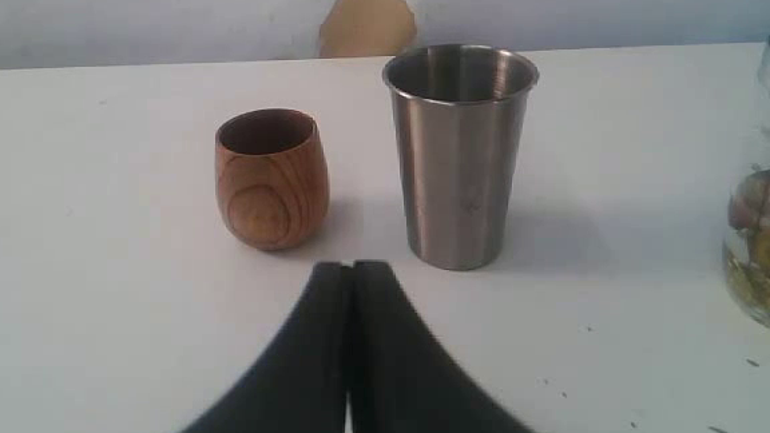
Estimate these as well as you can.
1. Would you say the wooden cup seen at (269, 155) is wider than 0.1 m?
no
